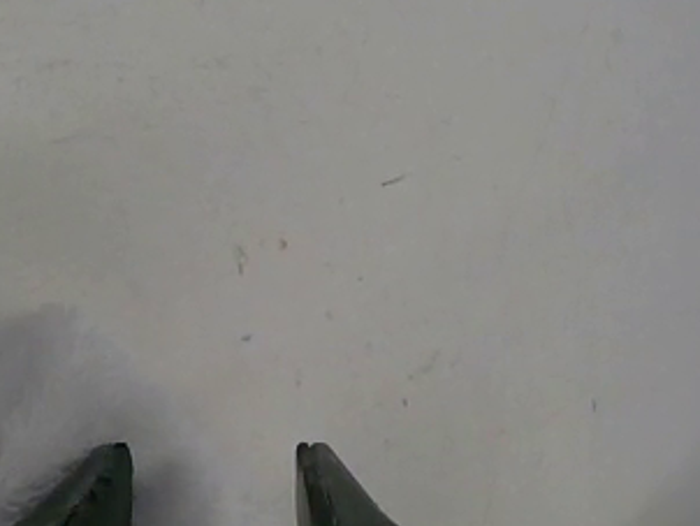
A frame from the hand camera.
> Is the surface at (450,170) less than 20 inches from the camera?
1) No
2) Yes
2) Yes
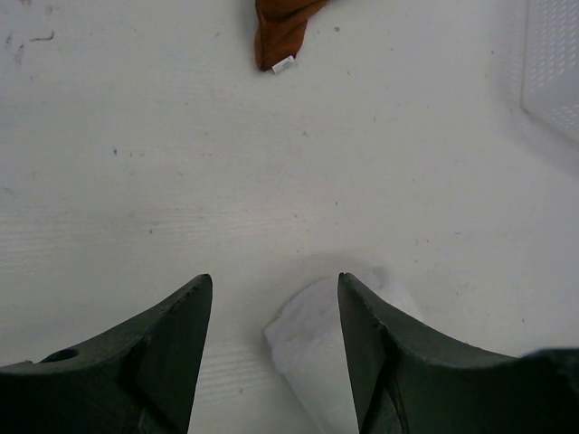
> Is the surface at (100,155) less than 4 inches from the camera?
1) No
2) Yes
1) No
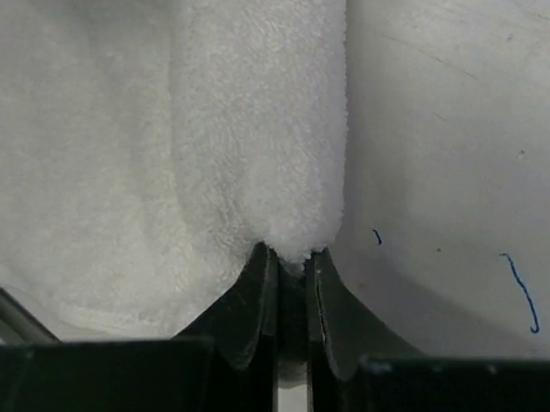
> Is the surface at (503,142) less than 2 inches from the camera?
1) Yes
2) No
2) No
